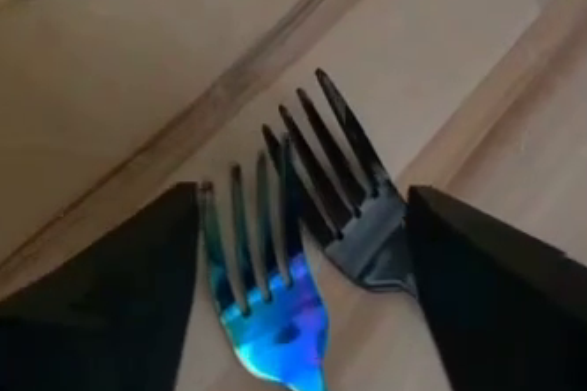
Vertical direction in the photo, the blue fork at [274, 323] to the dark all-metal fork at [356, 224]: up.
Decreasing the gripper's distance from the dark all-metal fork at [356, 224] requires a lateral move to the right.
